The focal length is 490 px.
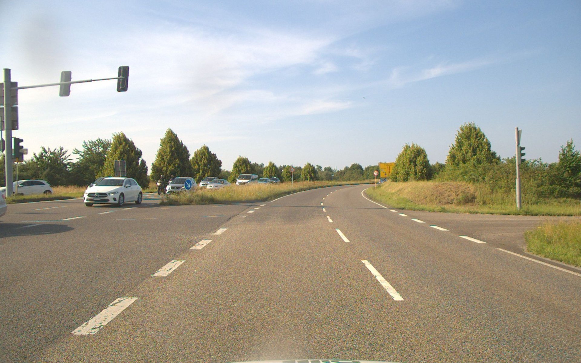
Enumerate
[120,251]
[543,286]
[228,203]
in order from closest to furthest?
1. [543,286]
2. [120,251]
3. [228,203]

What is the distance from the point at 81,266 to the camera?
27.2 feet

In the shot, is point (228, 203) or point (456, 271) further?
point (228, 203)

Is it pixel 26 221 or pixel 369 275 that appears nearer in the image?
pixel 369 275

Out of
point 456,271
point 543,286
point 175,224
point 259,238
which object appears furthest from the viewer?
point 175,224

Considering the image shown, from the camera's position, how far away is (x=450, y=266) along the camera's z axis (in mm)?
9008

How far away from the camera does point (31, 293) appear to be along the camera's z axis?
21.0 ft

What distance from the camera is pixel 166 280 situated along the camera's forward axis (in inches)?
290

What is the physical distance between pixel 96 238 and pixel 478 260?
8989mm

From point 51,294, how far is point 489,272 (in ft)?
22.5

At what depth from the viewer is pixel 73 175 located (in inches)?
2978

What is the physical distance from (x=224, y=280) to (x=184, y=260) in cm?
195

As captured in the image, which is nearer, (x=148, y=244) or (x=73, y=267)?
(x=73, y=267)

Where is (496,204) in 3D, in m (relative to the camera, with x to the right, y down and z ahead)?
(11.54, 1.39, 27.98)

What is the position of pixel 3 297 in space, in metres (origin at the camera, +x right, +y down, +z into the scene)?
(-3.69, 1.44, 6.17)

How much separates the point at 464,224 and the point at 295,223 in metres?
6.35

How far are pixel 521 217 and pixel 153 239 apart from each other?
625 inches

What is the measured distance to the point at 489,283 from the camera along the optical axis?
750 cm

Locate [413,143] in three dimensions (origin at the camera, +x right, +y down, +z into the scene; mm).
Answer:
(15061, -4201, 62132)

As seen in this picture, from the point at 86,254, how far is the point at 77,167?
74.1m

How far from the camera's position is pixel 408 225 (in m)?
17.1

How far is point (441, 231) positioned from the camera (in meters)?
15.5

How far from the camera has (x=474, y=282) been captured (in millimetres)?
7590
